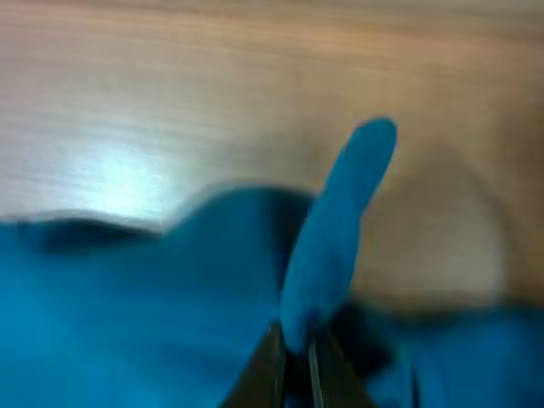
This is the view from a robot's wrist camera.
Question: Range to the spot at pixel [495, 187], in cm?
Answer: 19.9 cm

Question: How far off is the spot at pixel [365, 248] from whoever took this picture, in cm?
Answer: 21.4 cm

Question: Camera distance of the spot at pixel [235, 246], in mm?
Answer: 217 mm

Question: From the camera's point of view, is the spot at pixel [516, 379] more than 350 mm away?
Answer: no

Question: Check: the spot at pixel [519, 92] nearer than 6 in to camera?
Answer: no

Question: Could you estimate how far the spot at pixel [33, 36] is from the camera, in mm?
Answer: 282 mm

